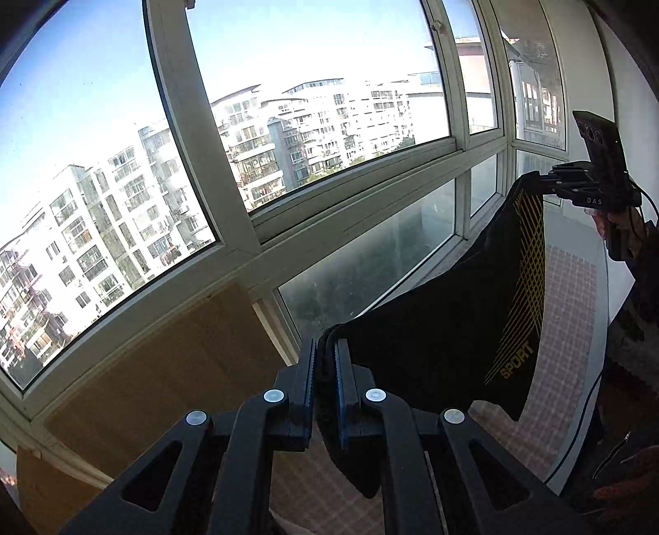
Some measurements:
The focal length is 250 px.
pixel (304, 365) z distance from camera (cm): 9.1
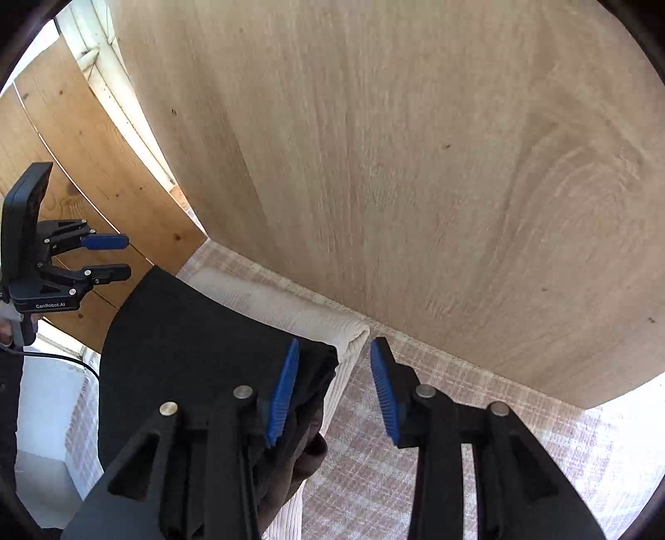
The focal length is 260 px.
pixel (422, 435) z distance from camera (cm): 6.1
